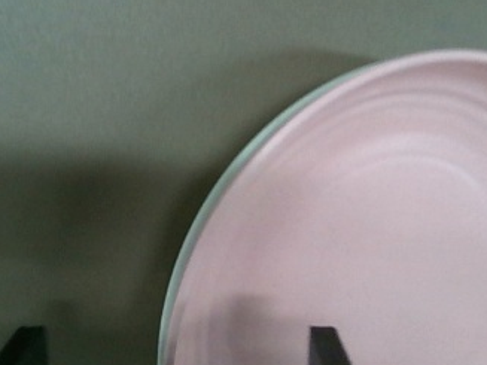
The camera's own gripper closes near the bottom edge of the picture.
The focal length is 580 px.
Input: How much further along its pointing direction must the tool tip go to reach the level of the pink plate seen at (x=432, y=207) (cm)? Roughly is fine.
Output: The pink plate seen at (x=432, y=207): 7 centimeters.
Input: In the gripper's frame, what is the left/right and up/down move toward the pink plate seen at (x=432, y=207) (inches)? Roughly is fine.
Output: It's 4 inches to the right and 1 inch up.
